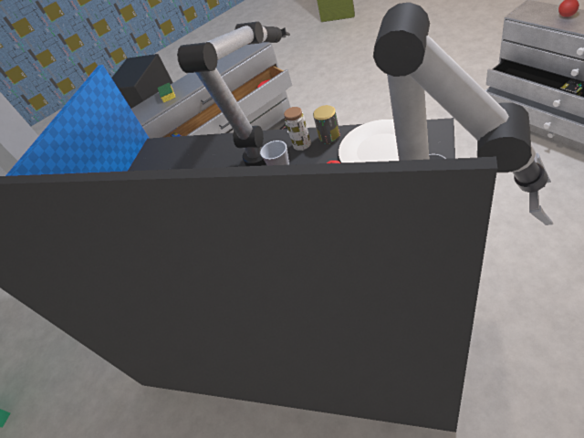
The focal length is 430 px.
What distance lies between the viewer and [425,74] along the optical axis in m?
0.74

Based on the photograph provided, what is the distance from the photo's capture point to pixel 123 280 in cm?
96.8

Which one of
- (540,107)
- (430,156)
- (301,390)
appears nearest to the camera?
(430,156)

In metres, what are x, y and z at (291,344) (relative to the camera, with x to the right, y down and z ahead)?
(-0.001, 0.313, 1.065)

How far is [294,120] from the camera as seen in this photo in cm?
136.2

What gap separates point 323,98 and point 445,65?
2.06m

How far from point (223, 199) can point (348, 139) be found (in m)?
0.84

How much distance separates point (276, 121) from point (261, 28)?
0.99m

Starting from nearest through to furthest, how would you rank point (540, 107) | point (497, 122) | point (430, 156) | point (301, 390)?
point (497, 122)
point (430, 156)
point (301, 390)
point (540, 107)

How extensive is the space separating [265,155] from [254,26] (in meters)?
0.45

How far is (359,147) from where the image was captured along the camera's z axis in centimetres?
138.8

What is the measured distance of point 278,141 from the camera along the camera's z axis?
1.37 meters

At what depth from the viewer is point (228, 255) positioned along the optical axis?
2.580ft

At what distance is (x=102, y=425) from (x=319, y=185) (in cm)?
159.4

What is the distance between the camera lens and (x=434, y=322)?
826 mm

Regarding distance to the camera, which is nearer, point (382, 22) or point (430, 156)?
point (382, 22)

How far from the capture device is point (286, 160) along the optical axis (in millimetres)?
1358

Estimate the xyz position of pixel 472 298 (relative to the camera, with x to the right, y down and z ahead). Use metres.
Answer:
(0.309, 0.137, 0.733)

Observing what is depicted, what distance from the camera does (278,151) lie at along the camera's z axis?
1.39m

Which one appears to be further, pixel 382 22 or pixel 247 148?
pixel 247 148

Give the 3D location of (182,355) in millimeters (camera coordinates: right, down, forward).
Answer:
(-336, 421, 1317)

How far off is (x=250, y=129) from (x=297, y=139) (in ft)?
0.54
